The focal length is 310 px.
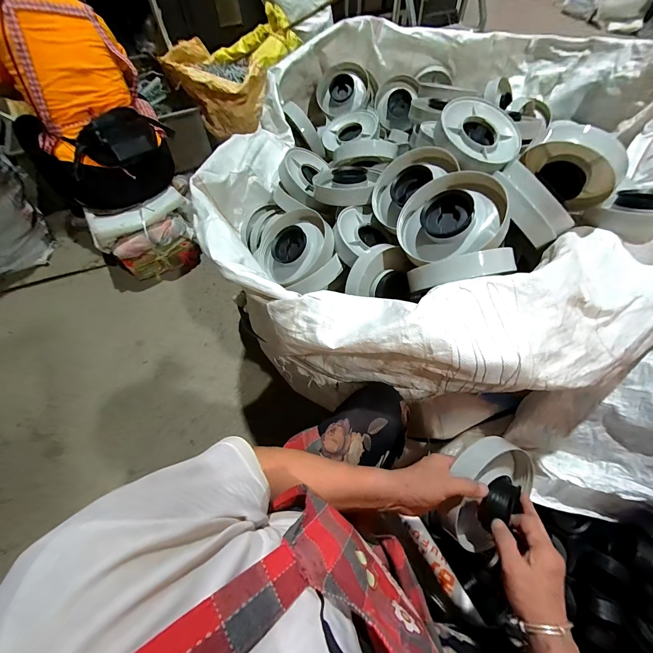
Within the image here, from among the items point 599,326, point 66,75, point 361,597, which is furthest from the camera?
point 66,75

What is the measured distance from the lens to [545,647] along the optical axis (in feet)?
1.001

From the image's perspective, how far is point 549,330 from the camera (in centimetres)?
40.5

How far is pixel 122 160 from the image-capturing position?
3.458 feet

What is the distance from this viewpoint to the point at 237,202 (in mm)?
724

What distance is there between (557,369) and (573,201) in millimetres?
332

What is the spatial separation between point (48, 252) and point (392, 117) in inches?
58.54

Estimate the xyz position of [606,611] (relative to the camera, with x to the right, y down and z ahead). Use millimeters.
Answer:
(476, 485, 526)

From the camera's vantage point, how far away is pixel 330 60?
0.950 metres

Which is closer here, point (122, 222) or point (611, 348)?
point (611, 348)

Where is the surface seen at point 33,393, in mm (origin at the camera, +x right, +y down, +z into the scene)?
(-1106, 254, 1168)

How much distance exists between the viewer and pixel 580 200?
0.539 meters

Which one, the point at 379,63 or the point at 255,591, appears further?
the point at 379,63

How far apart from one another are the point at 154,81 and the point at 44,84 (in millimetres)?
1139

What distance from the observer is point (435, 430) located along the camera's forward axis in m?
0.649

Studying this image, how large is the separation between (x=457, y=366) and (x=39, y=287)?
1648 millimetres

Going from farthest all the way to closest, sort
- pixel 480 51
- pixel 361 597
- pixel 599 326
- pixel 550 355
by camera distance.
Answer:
pixel 480 51 → pixel 599 326 → pixel 550 355 → pixel 361 597

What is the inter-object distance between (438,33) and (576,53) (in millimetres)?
438

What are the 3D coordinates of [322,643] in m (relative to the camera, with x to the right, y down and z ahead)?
(-0.003, 0.196, 0.190)

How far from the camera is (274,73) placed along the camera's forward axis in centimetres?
81.2

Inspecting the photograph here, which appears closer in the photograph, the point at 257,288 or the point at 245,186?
the point at 257,288

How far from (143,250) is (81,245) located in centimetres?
54.2

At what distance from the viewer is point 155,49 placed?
6.481 ft
